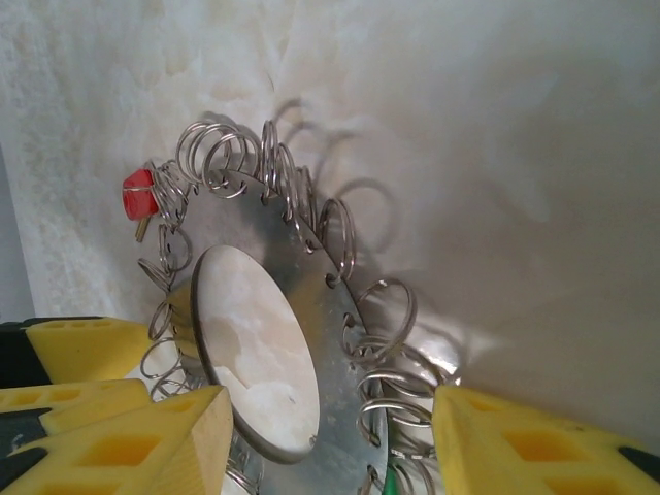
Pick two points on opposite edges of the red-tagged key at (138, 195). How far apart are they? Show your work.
Real size ≈ 2.2 cm
Endpoints: (134, 173), (142, 217)
Apparent size = sqrt((142 - 134)^2 + (217 - 173)^2) = 45 px
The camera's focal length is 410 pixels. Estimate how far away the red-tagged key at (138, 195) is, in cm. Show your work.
Depth = focal length * real size / apparent size = 410 * 2.2 / 45 = 20.0 cm
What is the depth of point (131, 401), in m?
0.157
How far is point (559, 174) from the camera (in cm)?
7.2
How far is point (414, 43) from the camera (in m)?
0.087
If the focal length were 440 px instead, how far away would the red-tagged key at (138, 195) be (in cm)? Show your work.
Depth = focal length * real size / apparent size = 440 * 2.2 / 45 = 21.5 cm
